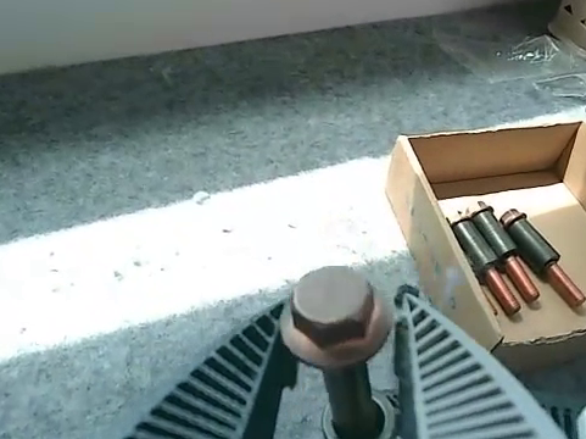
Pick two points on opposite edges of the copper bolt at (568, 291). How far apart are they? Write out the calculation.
True size ~ 3.0 cm
Opposite edges: (548, 267), (580, 305)
Apparent size = sqrt((580 - 548)**2 + (305 - 267)**2) = 50 px
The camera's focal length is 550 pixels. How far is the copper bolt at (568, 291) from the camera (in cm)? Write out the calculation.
Depth = focal length * true size / apparent size = 550 * 3.0 / 50 = 33.0 cm
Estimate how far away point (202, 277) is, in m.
0.34
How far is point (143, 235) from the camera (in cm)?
35.0
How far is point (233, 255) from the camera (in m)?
0.35
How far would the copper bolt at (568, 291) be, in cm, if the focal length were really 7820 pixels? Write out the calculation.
Depth = focal length * true size / apparent size = 7820 * 3.0 / 50 = 469.2 cm
